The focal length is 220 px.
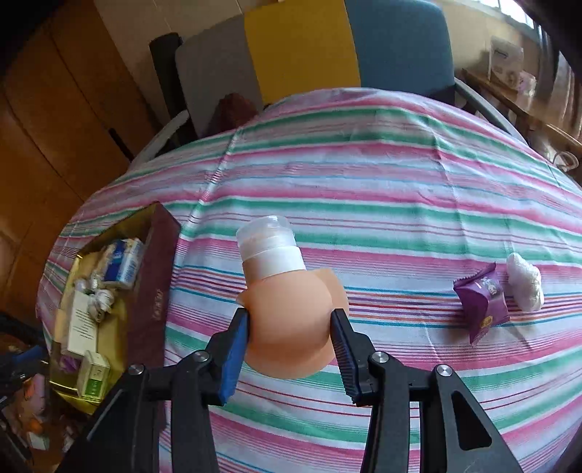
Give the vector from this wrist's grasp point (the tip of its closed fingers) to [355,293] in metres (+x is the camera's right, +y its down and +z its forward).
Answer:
(0.058, -0.002, 0.063)

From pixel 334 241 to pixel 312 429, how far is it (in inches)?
7.03

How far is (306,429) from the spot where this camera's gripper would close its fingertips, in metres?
0.103

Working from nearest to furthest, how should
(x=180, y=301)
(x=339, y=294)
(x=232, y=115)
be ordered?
(x=339, y=294), (x=180, y=301), (x=232, y=115)

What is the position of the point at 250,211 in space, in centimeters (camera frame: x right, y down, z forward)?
(-4.9, -5.3, 27.4)

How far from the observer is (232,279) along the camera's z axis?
0.226m

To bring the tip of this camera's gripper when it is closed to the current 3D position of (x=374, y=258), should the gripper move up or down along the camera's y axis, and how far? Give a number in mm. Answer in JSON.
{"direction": "up", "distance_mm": 33}

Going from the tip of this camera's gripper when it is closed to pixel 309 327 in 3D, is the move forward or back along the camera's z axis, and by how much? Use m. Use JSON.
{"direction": "back", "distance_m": 0.022}

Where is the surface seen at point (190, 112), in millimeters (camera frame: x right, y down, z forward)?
(-460, -661, 812)

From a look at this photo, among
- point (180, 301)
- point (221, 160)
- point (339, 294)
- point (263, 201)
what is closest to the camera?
point (339, 294)

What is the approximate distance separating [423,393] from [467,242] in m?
0.201

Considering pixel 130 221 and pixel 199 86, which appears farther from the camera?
pixel 199 86

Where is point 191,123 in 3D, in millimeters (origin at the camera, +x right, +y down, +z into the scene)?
(-465, -623, 862)

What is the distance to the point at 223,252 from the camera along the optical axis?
0.815 feet

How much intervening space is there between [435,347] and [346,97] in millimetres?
385

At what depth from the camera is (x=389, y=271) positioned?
7.70 inches

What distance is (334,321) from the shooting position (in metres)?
0.107

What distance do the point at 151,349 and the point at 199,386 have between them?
6.33 inches

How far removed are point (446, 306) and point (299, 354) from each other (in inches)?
5.84

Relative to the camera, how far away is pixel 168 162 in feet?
1.414

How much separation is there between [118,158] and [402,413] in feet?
4.736

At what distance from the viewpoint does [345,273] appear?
0.205m

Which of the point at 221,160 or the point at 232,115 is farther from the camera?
the point at 232,115

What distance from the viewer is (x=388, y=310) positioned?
17.7 centimetres

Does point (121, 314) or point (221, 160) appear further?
point (221, 160)

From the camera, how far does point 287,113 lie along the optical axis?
0.336m

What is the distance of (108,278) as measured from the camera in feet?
0.785
